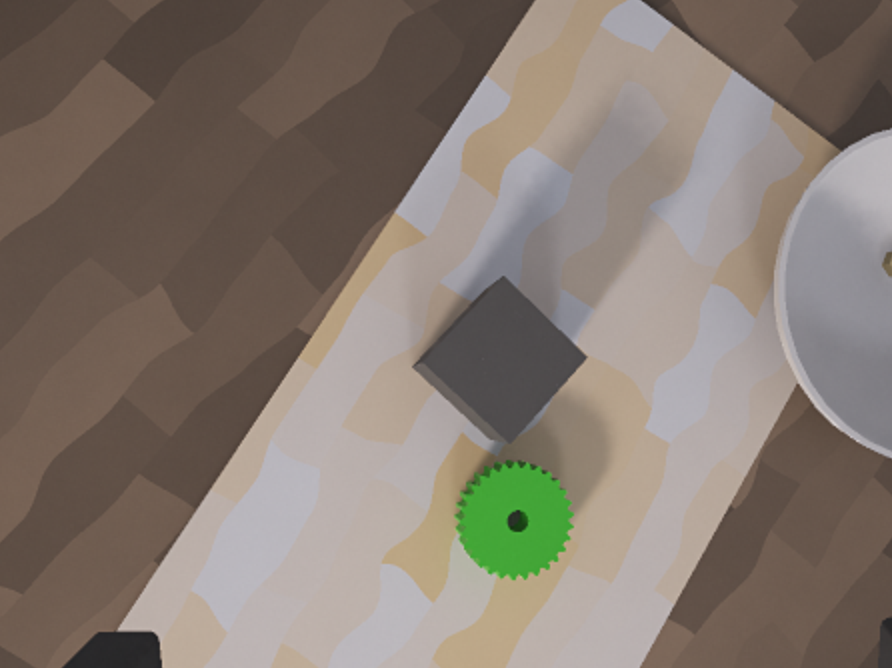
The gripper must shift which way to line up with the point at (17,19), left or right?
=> left
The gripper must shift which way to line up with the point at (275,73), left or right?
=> left
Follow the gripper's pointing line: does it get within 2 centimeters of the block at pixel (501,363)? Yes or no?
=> yes
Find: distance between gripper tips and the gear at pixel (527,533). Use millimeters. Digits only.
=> 254
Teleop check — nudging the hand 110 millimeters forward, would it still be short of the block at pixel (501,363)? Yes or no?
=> yes
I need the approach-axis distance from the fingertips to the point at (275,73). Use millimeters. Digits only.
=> 284
